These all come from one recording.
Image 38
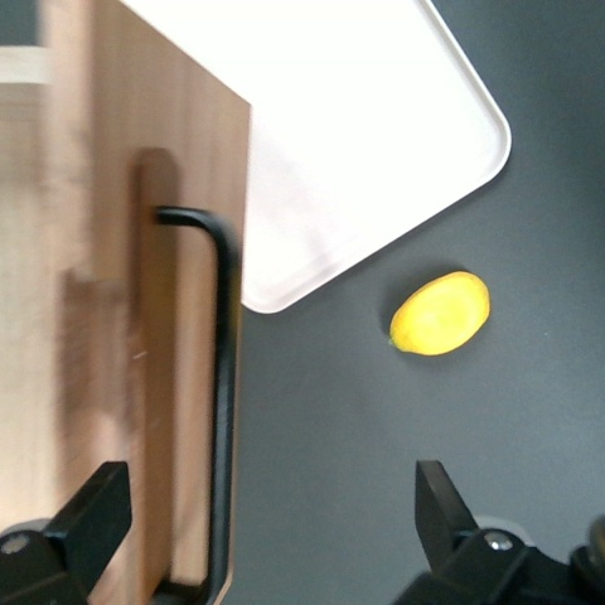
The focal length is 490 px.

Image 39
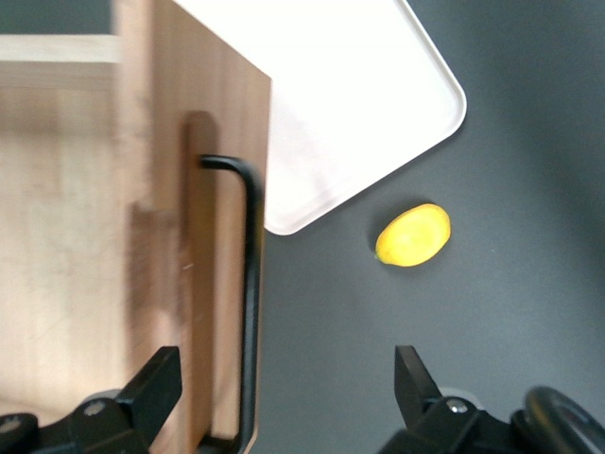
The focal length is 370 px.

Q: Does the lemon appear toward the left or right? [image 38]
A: right
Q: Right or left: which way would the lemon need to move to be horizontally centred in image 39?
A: left
